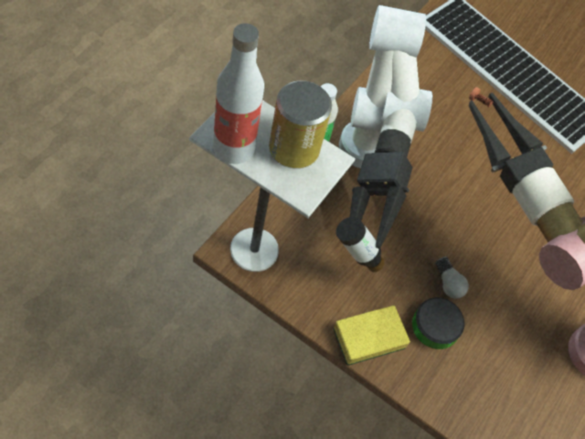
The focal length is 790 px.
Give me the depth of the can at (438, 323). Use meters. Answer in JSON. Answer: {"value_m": 1.3}
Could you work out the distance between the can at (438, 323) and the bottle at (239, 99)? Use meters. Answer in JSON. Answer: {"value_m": 0.6}
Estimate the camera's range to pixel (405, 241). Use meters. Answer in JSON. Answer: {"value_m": 1.5}
